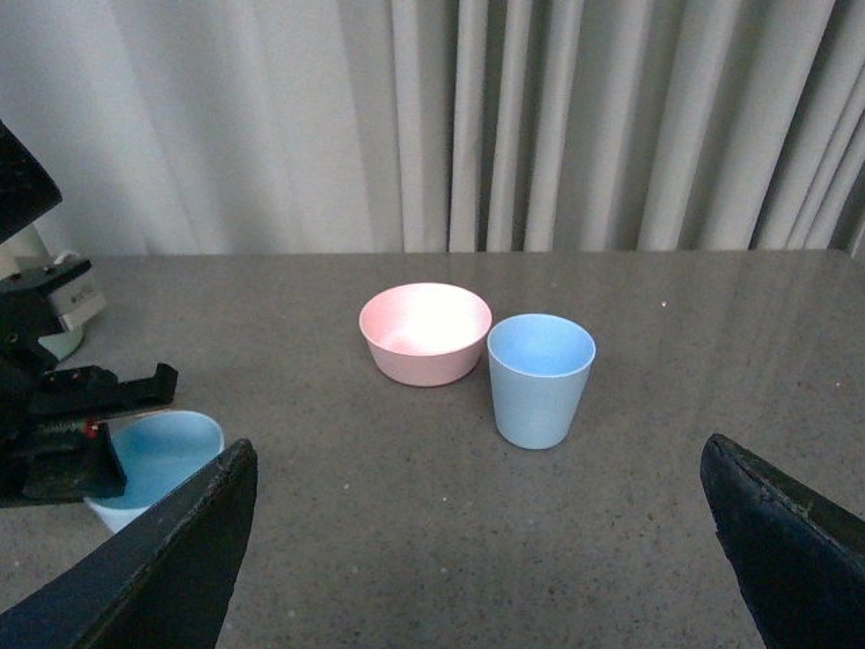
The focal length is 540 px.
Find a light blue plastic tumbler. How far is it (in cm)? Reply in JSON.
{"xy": [542, 354], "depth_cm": 42.8}
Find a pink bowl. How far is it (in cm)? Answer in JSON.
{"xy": [425, 330], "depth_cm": 54.1}
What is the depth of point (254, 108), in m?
0.621
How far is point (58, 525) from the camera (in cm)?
36.4
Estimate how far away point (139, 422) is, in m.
0.328
